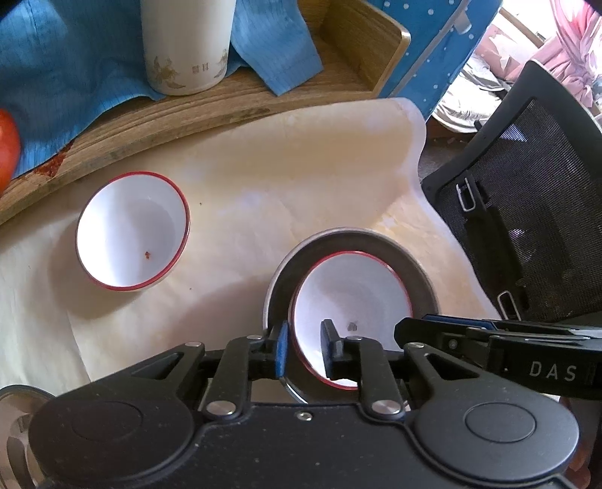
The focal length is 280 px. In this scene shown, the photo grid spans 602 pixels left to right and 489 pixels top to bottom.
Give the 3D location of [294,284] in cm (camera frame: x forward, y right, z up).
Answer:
(16.6, -0.6, -1.5)

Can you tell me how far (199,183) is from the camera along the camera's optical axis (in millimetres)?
214

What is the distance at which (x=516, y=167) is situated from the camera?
0.387 meters

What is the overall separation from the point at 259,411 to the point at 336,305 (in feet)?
0.420

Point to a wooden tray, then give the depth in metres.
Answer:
(226,102), 0.181 metres

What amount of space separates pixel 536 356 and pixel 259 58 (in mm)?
259

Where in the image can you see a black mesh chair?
(527, 226)

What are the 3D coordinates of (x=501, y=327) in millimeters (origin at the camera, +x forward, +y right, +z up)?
(139, 122, -42)

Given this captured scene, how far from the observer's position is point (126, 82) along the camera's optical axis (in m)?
0.146

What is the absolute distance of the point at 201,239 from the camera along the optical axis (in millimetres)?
210

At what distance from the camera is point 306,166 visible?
0.766ft

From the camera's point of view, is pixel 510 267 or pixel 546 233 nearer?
pixel 546 233

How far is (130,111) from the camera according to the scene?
156mm

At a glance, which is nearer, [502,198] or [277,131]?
[277,131]

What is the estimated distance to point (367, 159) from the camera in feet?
0.802

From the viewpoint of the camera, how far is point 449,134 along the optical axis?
1.277m

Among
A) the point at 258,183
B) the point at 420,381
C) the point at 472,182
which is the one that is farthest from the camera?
the point at 472,182

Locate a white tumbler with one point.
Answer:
(186, 45)

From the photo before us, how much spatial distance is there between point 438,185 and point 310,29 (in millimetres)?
483

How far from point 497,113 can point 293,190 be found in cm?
45.3

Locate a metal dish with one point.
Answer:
[15, 414]

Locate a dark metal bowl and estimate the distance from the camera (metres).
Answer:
(406, 271), 0.190 metres
